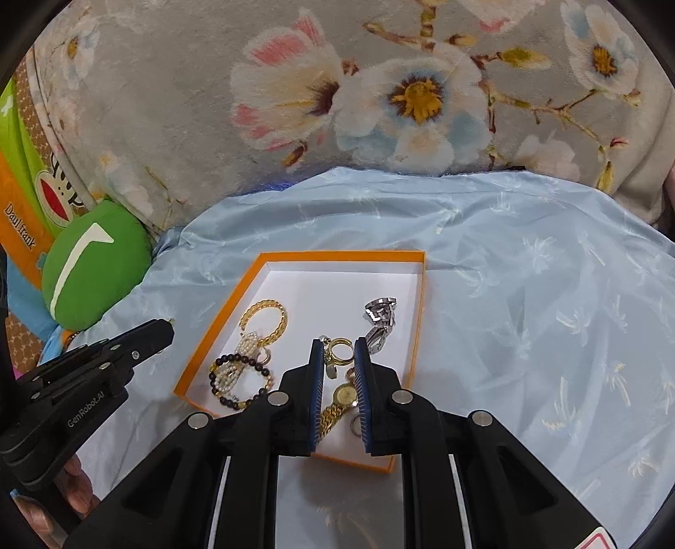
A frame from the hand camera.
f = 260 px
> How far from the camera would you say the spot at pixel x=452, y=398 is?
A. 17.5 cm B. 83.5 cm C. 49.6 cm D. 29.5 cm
A.
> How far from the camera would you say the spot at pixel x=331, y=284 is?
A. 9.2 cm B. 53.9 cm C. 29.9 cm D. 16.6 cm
C.
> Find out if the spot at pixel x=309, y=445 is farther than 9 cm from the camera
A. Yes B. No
B.
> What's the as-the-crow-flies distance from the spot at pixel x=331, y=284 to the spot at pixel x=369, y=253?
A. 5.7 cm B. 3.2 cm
A.
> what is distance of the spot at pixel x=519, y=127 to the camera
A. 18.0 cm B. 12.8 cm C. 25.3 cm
C.
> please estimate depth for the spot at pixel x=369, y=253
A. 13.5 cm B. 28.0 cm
B.
